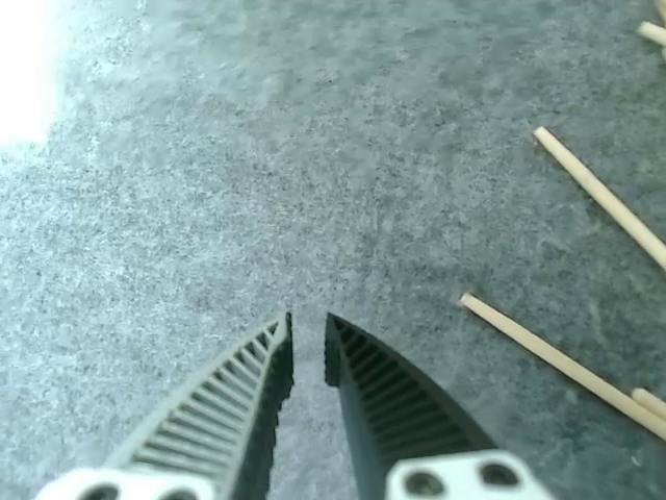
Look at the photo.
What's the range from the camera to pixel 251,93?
212 mm
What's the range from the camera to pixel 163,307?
202 mm
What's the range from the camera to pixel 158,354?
198 mm
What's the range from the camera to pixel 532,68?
194 mm
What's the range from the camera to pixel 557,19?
196 mm
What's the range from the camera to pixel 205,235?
204 mm
